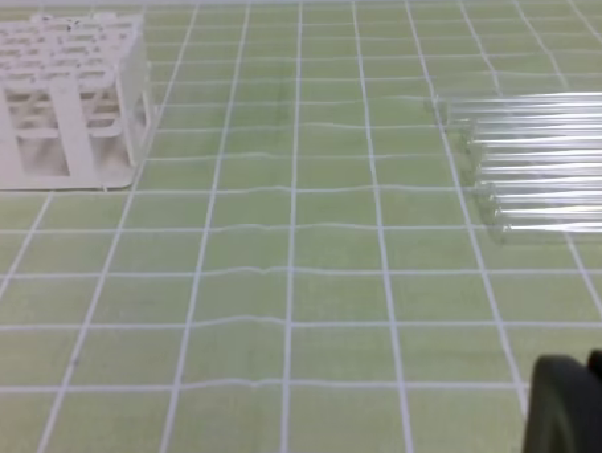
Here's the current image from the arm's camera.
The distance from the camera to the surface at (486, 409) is 317mm.
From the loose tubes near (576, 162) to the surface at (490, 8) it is 276mm.
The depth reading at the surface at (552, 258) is 401mm.
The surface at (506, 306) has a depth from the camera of 370mm.
